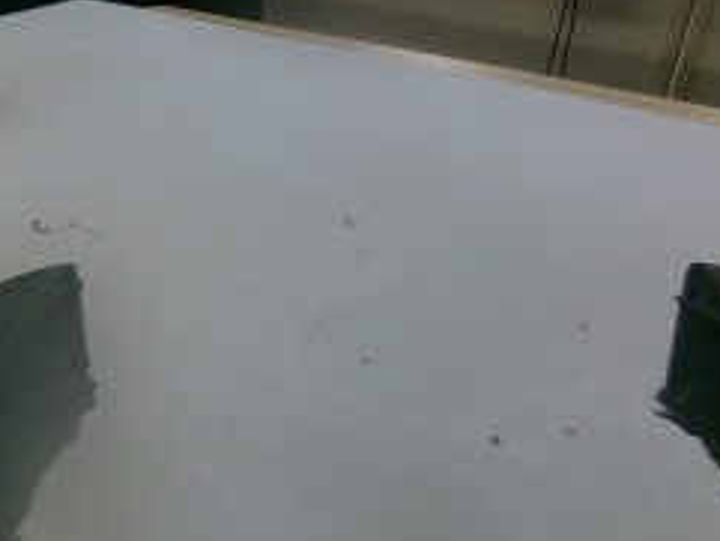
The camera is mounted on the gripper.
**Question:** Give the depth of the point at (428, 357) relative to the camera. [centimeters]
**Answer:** 20.8

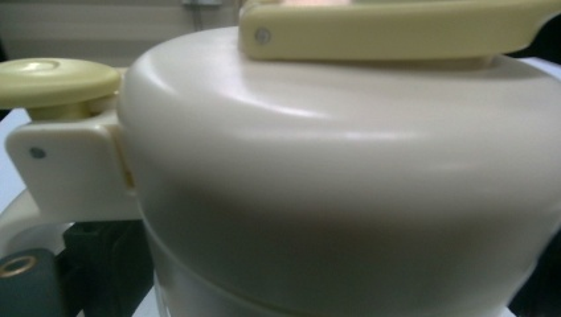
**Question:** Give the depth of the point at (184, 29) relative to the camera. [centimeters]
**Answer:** 129.6

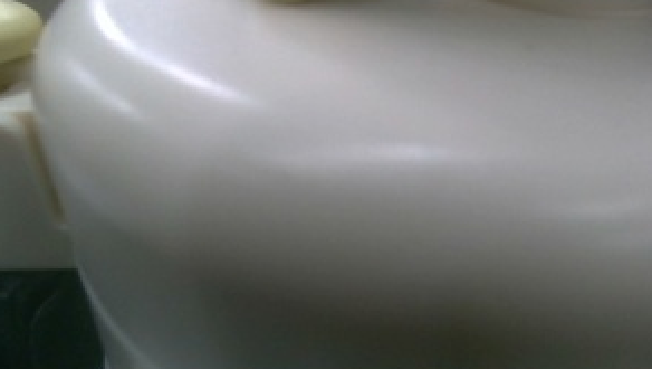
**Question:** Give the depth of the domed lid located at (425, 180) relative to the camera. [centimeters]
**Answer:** 4.4

